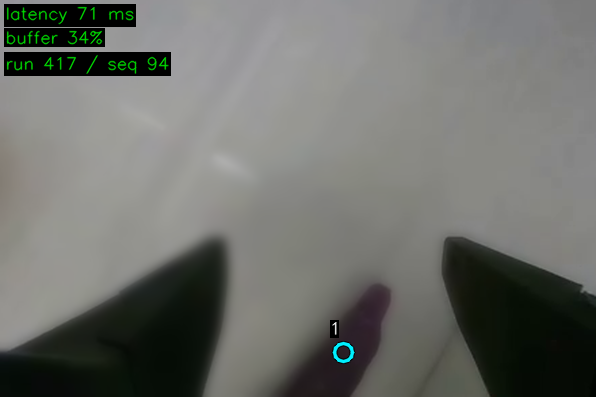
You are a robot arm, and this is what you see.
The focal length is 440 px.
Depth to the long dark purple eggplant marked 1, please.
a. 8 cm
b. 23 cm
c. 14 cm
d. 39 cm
b
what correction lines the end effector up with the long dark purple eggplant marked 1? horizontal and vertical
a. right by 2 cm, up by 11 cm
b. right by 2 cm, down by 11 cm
b
